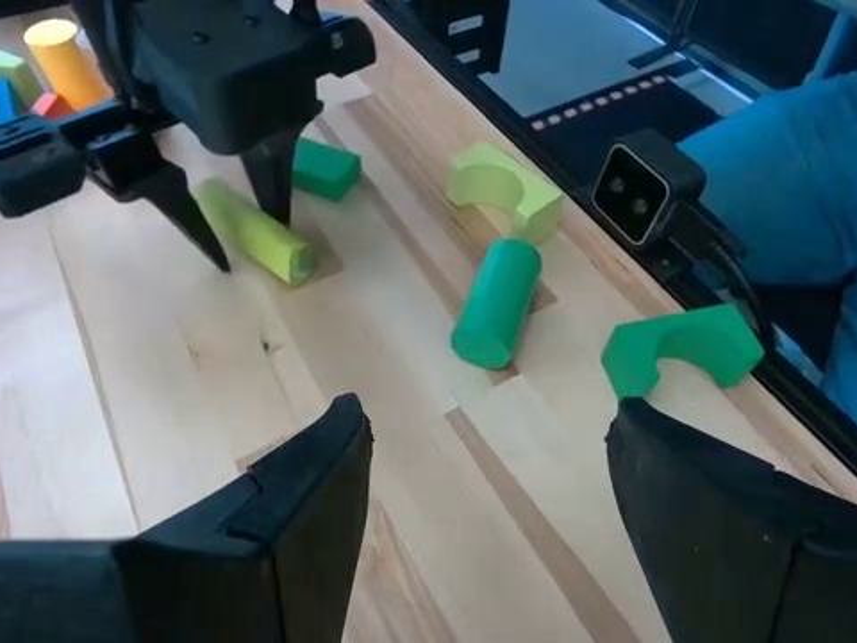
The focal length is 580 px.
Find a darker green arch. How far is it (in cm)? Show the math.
Location: (682, 349)
Edge pixels: (603, 367), (758, 339)
Size in pixels = sqrt((758 - 603)**2 + (367 - 339)**2) = 158 px
Actual size ~ 6.8 cm
Depth = focal length * actual size / size in pixels = 580 * 6.8 / 158 = 25.0 cm
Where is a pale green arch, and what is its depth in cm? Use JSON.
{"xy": [504, 188], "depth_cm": 32.5}
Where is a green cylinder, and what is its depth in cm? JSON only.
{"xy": [495, 299], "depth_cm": 26.9}
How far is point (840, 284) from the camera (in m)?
0.71
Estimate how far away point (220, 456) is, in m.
0.25
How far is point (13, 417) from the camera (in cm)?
25.6
